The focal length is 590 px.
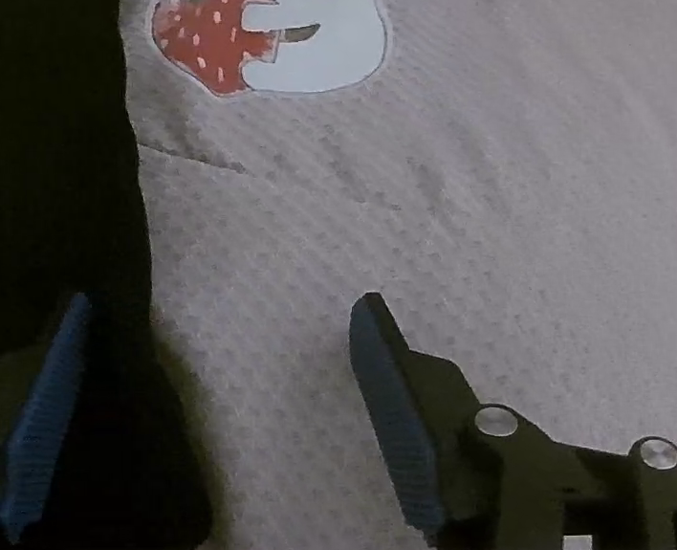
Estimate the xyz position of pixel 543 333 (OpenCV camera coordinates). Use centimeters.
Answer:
(5.0, 1.5, 13.6)

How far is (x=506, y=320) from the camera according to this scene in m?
0.137

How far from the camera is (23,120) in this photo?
12.9 cm

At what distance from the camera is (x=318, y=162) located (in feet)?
0.514

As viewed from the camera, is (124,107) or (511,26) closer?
(124,107)

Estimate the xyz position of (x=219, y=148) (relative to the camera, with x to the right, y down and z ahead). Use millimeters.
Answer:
(-32, -34, 155)

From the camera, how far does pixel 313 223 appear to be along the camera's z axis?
14.7 cm

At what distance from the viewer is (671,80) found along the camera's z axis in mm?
185

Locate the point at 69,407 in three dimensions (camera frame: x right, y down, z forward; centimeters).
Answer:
(-4.5, 2.5, 9.2)

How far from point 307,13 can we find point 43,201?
0.110 meters

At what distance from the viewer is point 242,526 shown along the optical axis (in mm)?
105

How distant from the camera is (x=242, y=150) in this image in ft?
0.510

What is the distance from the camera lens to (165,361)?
123 millimetres

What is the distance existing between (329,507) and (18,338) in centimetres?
7.2

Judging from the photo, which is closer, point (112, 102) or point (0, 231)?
point (0, 231)

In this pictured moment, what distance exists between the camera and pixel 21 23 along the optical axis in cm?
14.2

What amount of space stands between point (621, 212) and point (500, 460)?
0.106 meters

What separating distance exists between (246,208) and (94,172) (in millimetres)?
39

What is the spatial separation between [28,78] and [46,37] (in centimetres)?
1.7

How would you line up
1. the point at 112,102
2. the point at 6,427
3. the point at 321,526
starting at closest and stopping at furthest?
the point at 6,427 < the point at 321,526 < the point at 112,102

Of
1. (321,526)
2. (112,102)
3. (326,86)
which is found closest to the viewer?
(321,526)

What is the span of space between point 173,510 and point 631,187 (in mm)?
147

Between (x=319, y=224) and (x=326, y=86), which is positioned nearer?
(x=319, y=224)
